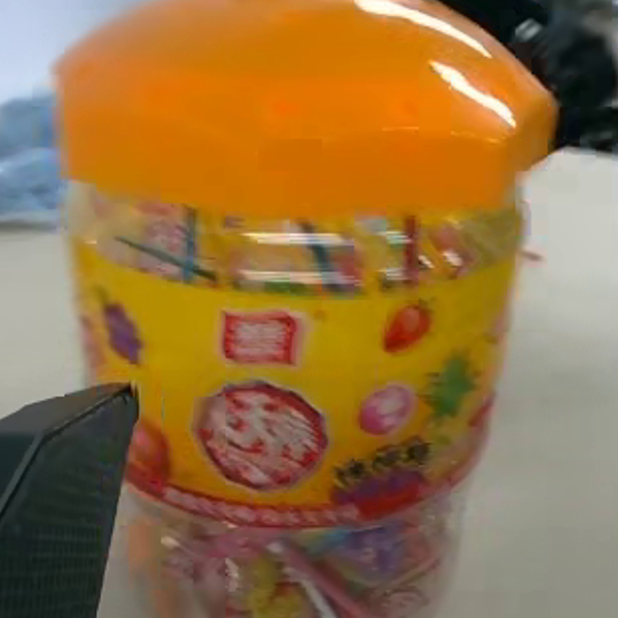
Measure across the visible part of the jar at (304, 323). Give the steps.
True size: about 11.2 cm
Opposite edges: (83, 337), (507, 311)
Size in pixels = sqrt((507 - 83)^2 + (337 - 311)^2) = 425 px
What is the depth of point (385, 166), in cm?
17.1
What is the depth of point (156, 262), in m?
0.19
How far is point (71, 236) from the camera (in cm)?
20.2
